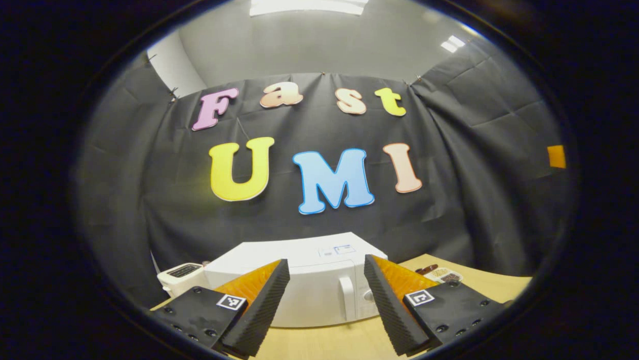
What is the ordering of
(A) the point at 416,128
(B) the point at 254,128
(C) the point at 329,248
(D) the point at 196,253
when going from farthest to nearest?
(A) the point at 416,128
(B) the point at 254,128
(D) the point at 196,253
(C) the point at 329,248

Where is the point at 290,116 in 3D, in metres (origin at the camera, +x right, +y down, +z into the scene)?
(-0.163, -0.395, 0.834)

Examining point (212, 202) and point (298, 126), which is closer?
point (212, 202)

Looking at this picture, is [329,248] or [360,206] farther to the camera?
[360,206]

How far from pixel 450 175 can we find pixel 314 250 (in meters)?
0.96

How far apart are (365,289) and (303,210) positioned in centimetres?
47.3

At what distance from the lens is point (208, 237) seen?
1.934 ft

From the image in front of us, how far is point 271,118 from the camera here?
0.82 m

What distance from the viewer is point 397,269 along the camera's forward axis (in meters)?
0.10

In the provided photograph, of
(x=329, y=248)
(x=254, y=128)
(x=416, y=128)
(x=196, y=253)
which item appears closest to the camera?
(x=329, y=248)

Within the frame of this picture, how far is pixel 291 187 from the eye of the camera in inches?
28.40

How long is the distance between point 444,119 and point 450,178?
1.683 feet

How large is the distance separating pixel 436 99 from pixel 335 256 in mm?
1358

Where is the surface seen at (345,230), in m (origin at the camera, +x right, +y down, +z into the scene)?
(0.114, 0.255, 0.686)

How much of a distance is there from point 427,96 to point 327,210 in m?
1.27

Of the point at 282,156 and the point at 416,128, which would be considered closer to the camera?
the point at 282,156

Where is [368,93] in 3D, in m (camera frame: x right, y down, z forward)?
(0.350, -0.711, 0.989)

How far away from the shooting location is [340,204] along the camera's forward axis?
2.364ft

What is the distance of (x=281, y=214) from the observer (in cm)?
68.3

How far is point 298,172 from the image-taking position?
2.448 ft

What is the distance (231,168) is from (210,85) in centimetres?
233.4

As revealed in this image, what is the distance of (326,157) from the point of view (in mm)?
785

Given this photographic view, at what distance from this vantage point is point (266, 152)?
74.2 cm
